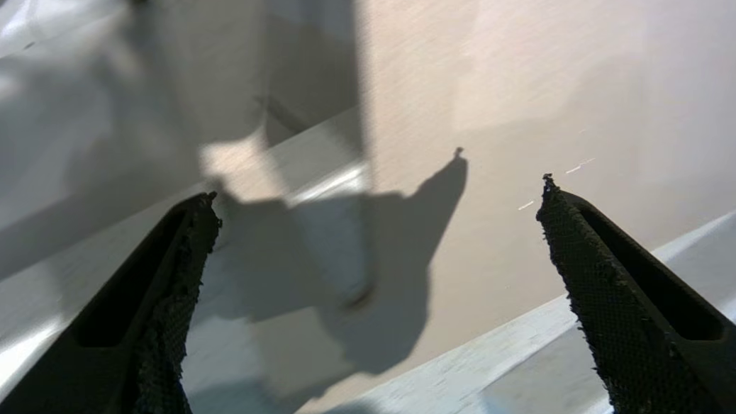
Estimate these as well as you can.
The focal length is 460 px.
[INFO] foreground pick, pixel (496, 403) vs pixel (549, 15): pixel (549, 15)
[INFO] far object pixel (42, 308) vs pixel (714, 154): pixel (714, 154)
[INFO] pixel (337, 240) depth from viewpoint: 14.9 cm
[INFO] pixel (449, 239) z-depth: 17.4 cm
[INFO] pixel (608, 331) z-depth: 9.4 cm
